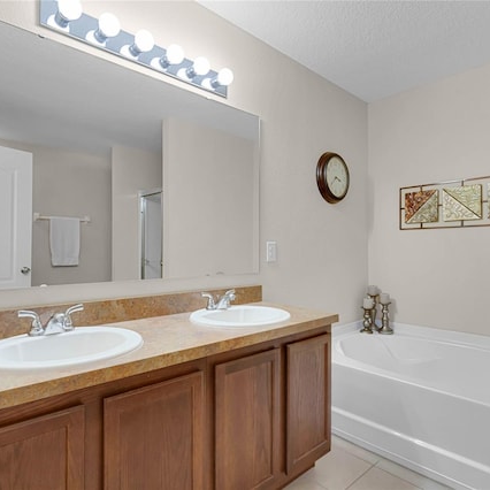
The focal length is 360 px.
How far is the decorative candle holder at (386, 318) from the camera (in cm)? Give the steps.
Edges: (384, 302), (386, 334)
Real size ≈ 26.5 cm
Size in pixels = √((386 - 384)² + (334 - 302)²) = 32 px
Distance from the camera = focal length × real size / size in pixels = 360 × 26.5 / 32 = 298.1 cm
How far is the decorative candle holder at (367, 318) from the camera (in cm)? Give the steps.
Edges: (369, 308), (367, 333)
Real size ≈ 20.8 cm
Size in pixels = √((369 - 367)² + (333 - 308)²) = 25 px
Distance from the camera = focal length × real size / size in pixels = 360 × 20.8 / 25 = 299.5 cm
